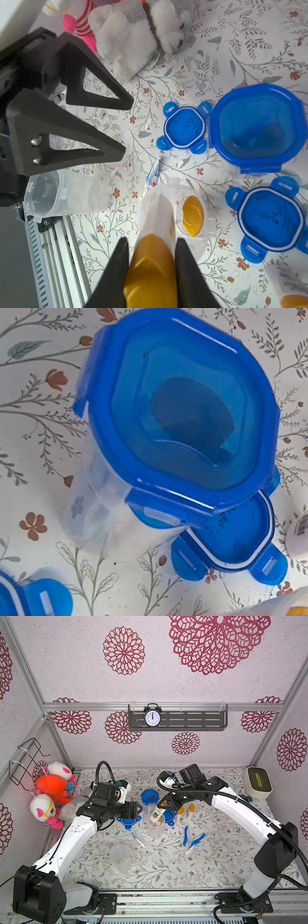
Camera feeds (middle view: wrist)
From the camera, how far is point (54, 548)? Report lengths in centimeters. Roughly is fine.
28 cm
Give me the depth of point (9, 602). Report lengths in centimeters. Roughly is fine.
26 cm
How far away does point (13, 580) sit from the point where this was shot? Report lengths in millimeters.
259 mm
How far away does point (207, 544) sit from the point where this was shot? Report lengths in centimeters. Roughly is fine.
31 cm
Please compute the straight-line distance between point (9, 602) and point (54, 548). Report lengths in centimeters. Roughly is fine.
4 cm
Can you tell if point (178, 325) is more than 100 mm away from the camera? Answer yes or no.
Yes
